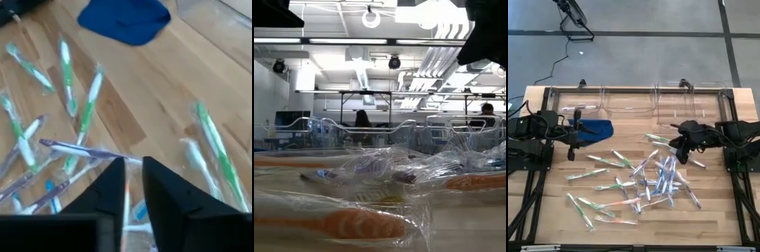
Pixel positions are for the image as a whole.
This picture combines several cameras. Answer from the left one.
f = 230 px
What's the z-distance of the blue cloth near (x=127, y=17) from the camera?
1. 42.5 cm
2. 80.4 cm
1
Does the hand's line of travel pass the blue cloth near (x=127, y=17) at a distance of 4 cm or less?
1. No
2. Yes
1
